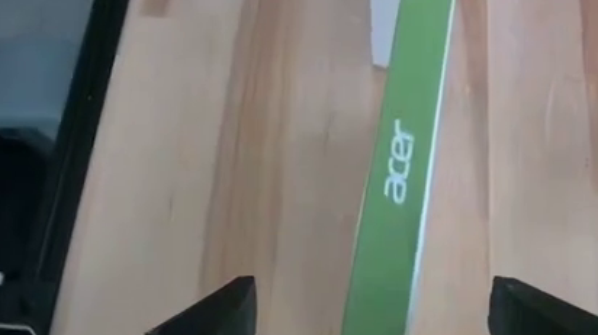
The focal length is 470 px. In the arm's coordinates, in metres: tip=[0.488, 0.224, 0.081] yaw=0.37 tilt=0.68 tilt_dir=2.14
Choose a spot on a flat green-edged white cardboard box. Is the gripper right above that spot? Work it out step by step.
Flat green-edged white cardboard box: at (394, 193)
Where the gripper would land: (384, 303)
Offset right in the picture ≈ 0.004 m
Offset up in the picture ≈ 0.029 m
Picture right, in the arm's axes = (cos(yaw), sin(yaw)) = (cos(0.37), sin(0.37)) = (0.932, 0.362)
Picture up, in the arm's axes = (-sin(yaw), cos(yaw)) = (-0.362, 0.932)
Move = offset right × picture right + offset up × picture up = 0.004 × (0.932, 0.362) + 0.029 × (-0.362, 0.932) = (-0.007, 0.028) m
New position = tip + move = (0.488, 0.224) + (-0.007, 0.028) = (0.481, 0.252) m
Length of the move = √((-0.007)² + 0.028²) = 0.029 m
Lined up (within 0.02 m)? 0.029 ≥ 0.02, so no
